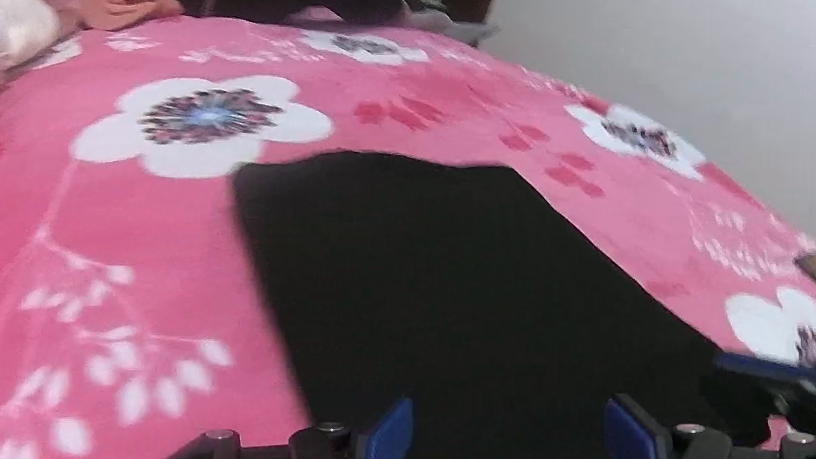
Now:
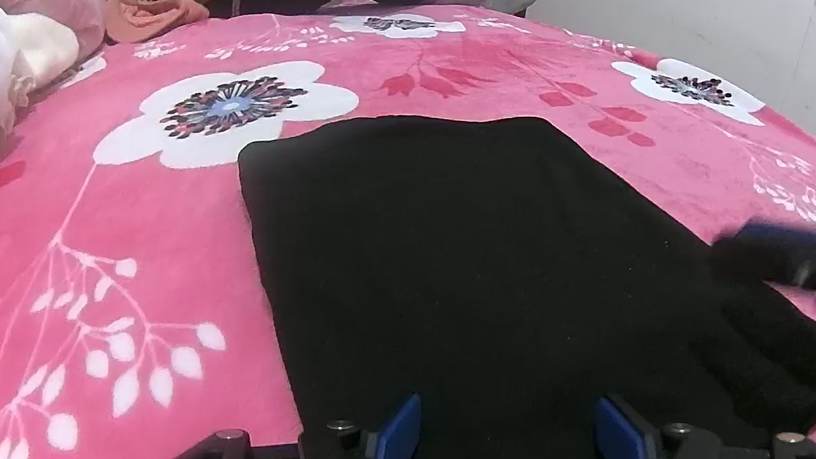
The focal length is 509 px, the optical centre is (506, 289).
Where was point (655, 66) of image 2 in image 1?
[605, 112]
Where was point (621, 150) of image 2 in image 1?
[575, 200]
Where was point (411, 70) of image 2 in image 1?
[380, 99]
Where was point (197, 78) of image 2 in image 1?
[174, 81]
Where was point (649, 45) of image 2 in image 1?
[599, 89]
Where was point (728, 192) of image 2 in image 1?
[670, 246]
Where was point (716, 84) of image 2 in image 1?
[662, 136]
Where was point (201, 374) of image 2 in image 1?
[209, 388]
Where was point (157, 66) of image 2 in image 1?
[132, 61]
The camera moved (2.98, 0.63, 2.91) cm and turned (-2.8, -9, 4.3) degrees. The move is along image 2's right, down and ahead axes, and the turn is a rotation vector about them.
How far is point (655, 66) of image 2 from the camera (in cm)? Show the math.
Same point in image 1: (605, 112)
Lens distortion: too large to triangulate
Depth by eye ≈ 77.4 cm
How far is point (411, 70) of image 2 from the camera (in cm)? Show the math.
Same point in image 1: (380, 99)
Lens distortion: too large to triangulate
Depth by eye ≈ 53.0 cm
